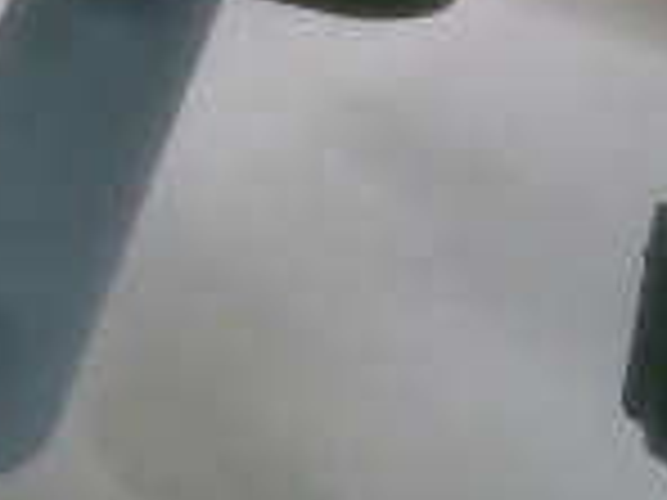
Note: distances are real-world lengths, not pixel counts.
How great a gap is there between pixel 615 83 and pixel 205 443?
4.99 inches

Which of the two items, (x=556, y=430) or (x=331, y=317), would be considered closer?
(x=556, y=430)

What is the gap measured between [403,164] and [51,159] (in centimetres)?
12.9

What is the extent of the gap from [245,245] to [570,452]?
7.6 cm

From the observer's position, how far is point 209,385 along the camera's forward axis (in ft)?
0.60

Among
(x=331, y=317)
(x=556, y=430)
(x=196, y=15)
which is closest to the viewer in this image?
(x=196, y=15)

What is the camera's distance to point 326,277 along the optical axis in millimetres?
199

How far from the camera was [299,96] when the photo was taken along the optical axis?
0.24 meters

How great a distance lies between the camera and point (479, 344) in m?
0.18

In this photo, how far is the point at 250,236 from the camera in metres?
0.21

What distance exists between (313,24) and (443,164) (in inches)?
2.69

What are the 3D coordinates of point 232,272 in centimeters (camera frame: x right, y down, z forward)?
(-2.1, 0.5, 20.3)

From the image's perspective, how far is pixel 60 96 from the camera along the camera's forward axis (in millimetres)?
96

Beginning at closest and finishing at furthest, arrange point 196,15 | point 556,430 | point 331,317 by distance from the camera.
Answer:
point 196,15 → point 556,430 → point 331,317

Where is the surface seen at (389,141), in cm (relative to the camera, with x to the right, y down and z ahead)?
(1.2, -2.5, 22.7)

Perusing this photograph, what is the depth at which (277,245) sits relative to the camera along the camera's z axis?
0.680 feet

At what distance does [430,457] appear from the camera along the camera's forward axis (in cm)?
16.9

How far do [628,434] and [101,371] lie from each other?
0.09 metres

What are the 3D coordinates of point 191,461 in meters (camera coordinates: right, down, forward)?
(-0.025, 0.037, 0.172)

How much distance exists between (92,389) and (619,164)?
11.7 centimetres

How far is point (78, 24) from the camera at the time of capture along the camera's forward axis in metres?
0.08
